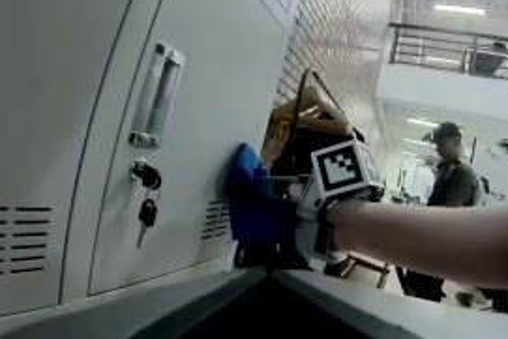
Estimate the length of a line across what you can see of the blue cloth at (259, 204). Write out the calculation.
Actual span ≈ 13.3 cm
Opposite edges: (259, 158), (259, 242)
Span in the image = 242 − 158 = 84 px
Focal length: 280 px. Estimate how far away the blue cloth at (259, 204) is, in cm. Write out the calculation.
Depth = focal length × actual span ÷ span in the image = 280 × 13.3 ÷ 84 = 44.3 cm
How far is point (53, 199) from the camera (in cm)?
20.0
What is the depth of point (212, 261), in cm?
43.5
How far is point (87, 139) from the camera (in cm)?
22.1
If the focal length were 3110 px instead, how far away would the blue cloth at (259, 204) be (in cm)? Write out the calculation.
Depth = focal length × actual span ÷ span in the image = 3110 × 13.3 ÷ 84 = 492.4 cm
